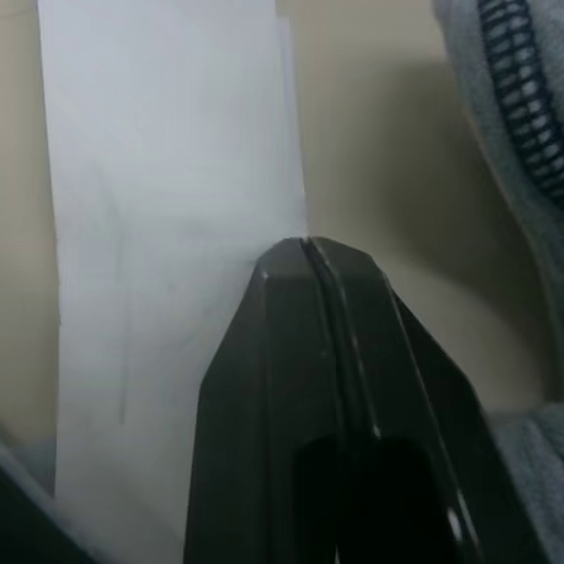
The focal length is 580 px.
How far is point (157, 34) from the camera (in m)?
0.10
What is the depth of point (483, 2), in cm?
8.3
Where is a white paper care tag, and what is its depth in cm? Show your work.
Position in the image: (176, 160)
Edges: (56, 217), (303, 206)
Size in the image = sqrt((303 - 56)^2 + (217 - 206)^2) = 247 px
Real size ≈ 4.3 cm
Distance = focal length * real size / size in the image = 580 * 4.3 / 247 = 10.1 cm
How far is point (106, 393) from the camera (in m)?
0.09
